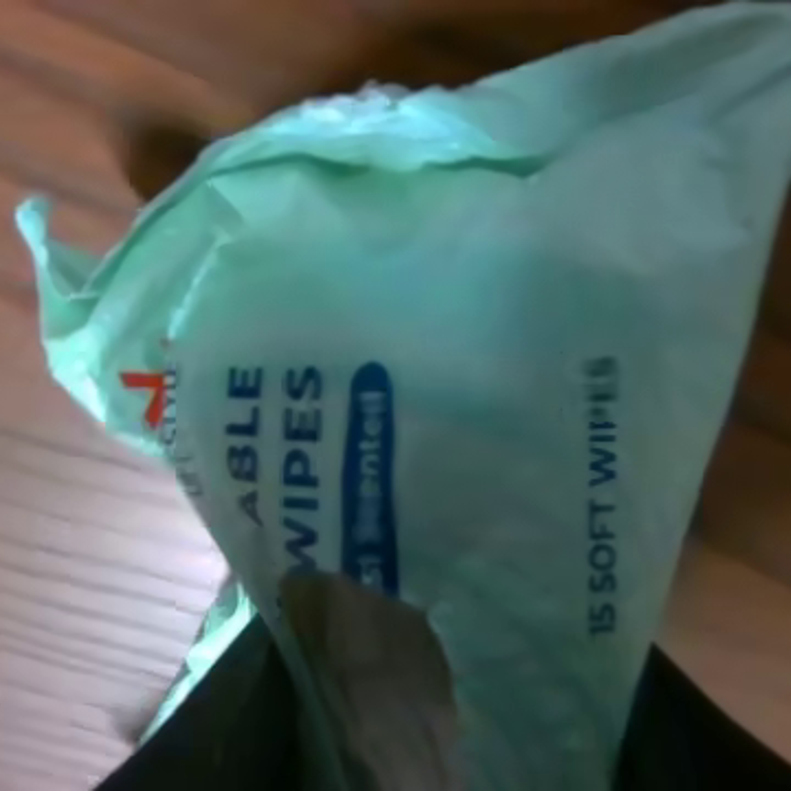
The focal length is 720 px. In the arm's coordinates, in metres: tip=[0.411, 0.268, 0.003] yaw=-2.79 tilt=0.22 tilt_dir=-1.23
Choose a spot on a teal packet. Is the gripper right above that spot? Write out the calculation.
Teal packet: pixel (409, 321)
Where the gripper would land: (414, 654)
Offset right in the image ≈ -0.001 m
Offset up in the image ≈ 0.045 m
Image right, in the arm's axes = (cos(yaw), sin(yaw)) = (cos(-2.79), sin(-2.79)) = (-0.939, -0.344)
Image up, in the arm's axes = (-sin(yaw), cos(yaw)) = (0.344, -0.939)
Move = offset right × image right + offset up × image up = -0.001 × (-0.939, -0.344) + 0.045 × (0.344, -0.939) = (0.016, -0.042) m
Target = tip + move = (0.411, 0.268) + (0.016, -0.042) = (0.427, 0.226) m
Length of the move = √(0.016² + (-0.042)²) = 0.045 m
Lined up (within 0.02 m)? 0.045 ≥ 0.02, so no
